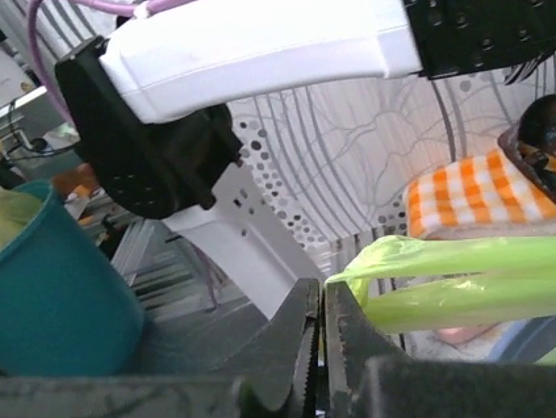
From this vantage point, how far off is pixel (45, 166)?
883 millimeters
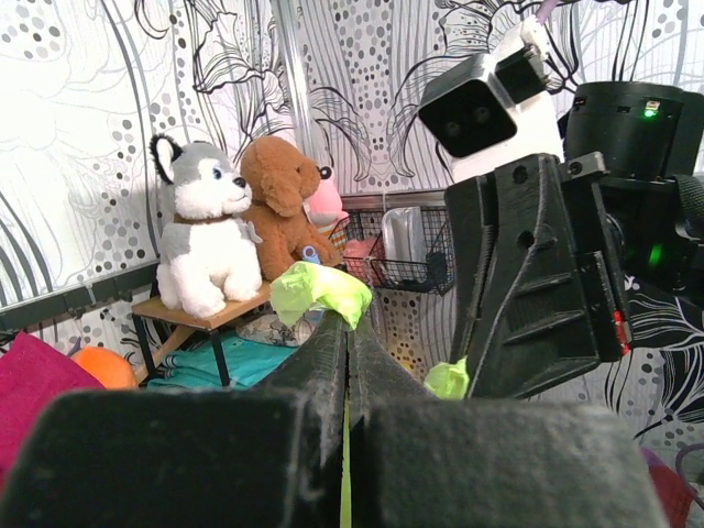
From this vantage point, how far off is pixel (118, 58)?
659 millimeters
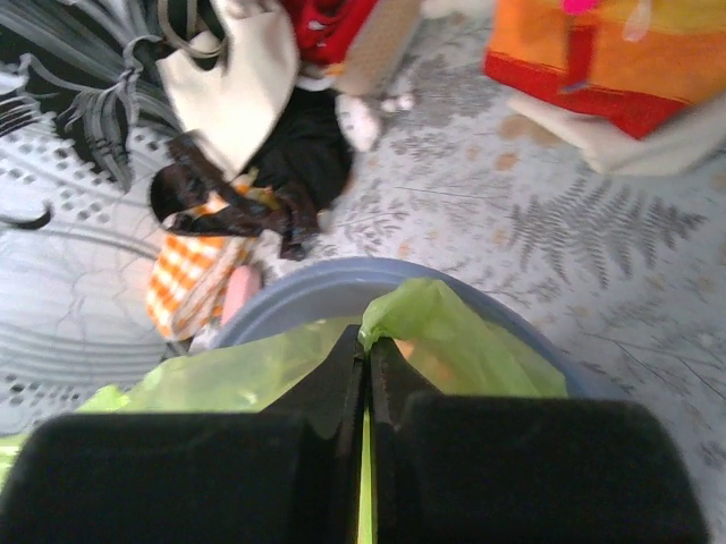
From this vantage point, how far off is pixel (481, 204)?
463 millimeters
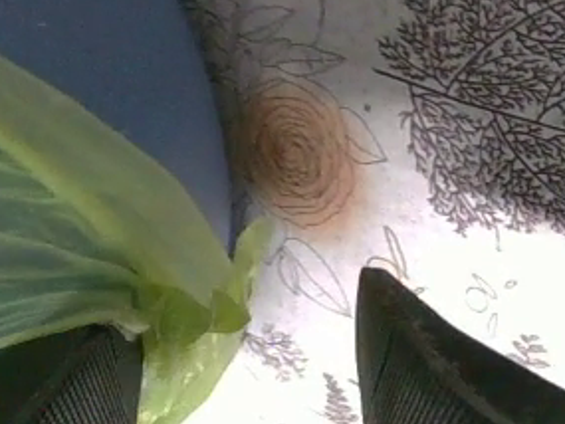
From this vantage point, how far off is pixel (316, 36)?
178 millimeters
